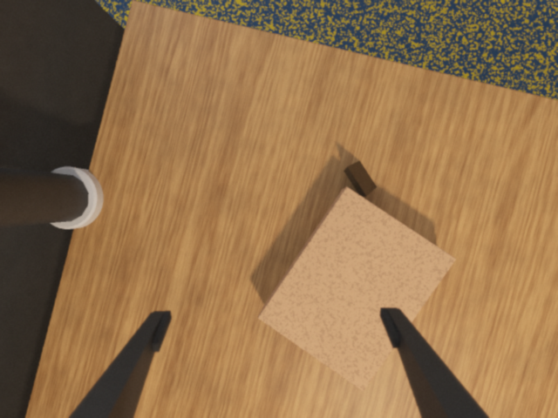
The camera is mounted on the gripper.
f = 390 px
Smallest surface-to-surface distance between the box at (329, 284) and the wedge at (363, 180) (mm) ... 5
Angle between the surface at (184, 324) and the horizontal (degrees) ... 0
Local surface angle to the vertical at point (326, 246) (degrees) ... 90
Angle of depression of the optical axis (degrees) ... 85
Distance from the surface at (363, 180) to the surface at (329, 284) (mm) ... 142
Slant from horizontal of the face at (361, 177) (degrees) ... 64
